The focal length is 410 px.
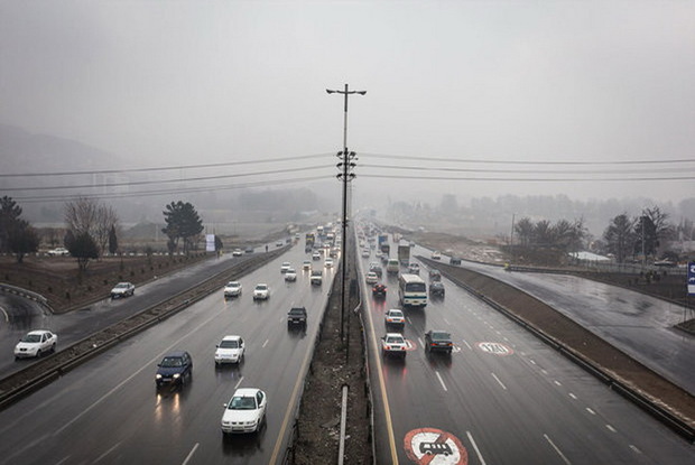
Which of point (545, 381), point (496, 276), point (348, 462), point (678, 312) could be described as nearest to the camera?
point (348, 462)

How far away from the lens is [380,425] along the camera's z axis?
18.3 m

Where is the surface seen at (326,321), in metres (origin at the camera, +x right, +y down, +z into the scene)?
(-1.95, 8.31, 38.19)

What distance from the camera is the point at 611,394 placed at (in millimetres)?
22125

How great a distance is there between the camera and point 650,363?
2706 centimetres

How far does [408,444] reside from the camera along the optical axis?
1659 centimetres

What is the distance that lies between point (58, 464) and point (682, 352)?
37907 millimetres

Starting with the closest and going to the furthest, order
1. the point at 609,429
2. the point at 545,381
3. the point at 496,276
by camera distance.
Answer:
1. the point at 609,429
2. the point at 545,381
3. the point at 496,276

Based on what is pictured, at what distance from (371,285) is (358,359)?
32539 mm

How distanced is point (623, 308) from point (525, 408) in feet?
102

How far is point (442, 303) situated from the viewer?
49312 mm

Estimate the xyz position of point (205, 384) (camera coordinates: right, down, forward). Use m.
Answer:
(-7.99, 8.59, 22.94)

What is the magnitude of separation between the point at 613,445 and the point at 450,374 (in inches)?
377

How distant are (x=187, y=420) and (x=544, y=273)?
6680 centimetres

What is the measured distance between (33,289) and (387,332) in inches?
1805

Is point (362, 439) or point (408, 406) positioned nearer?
point (362, 439)

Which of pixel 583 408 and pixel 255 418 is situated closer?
pixel 255 418

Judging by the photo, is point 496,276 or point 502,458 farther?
point 496,276

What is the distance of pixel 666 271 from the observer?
6203cm

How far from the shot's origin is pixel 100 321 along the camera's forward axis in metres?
37.3

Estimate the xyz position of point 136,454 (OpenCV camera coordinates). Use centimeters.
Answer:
(-808, 849, 1556)

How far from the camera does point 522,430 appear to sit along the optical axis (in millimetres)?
17969

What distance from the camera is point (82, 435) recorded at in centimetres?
1709
